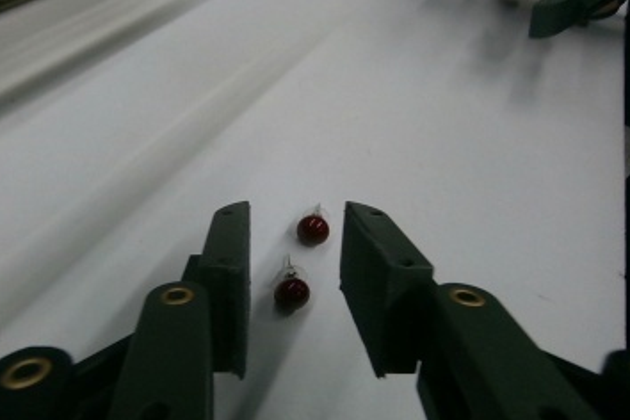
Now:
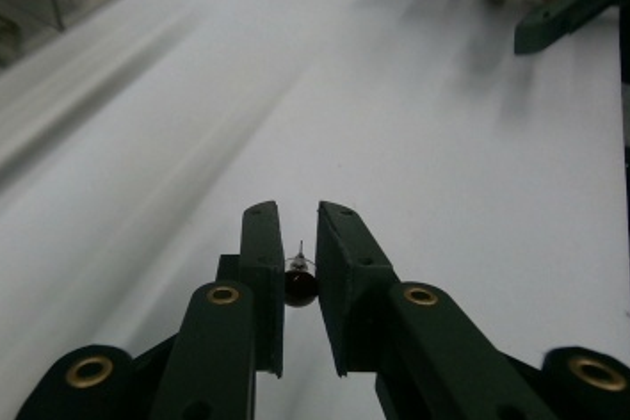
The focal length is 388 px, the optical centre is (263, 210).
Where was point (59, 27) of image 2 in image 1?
out of view
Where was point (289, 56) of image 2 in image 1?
[311, 23]
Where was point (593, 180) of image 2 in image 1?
[594, 163]
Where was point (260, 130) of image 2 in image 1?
[280, 83]
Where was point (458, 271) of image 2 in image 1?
[462, 225]
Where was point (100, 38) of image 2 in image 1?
out of view
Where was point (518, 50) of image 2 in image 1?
[533, 34]
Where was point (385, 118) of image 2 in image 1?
[399, 87]
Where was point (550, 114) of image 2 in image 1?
[557, 103]
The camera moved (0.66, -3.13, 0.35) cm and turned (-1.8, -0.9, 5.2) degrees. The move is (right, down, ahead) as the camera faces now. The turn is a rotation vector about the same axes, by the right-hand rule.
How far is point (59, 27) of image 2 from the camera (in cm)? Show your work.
Same point in image 1: out of view, so can't triangulate
Depth ≈ 20.4 cm
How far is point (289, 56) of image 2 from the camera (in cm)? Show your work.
Same point in image 1: (311, 23)
Lens distortion: small
Corrected for the turn = (311, 23) rotated by (1.8, 0.9, -5.2) degrees = (300, 3)
Parallax in y = 3 - 56 = -53 px
Pixels from centre = 3 - 210 = -207 px
Depth = (focal length * move down - pixels from centre * move ahead) / parallax = (388 * (-3.13) - (-207) * 0.35) / (-53) = (-1214.44 - (-72.45)) / (-53) = -1141.99 / (-53) = 21.5 cm
